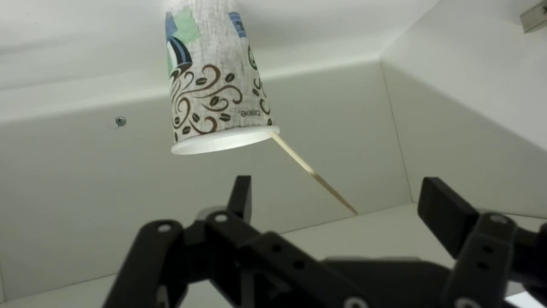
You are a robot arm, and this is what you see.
measured depth of the spot at (479, 142)	33 centimetres
estimated depth of the spot at (187, 211)	43 centimetres
camera-nearest of the spot at (214, 111) and the spot at (10, 250)	the spot at (214, 111)
the spot at (187, 211) to the spot at (425, 172) dist	33 centimetres
distance the spot at (10, 250) to the spot at (214, 111)	37 centimetres
Euclidean distance the spot at (153, 107) to the spot at (479, 142)	40 centimetres
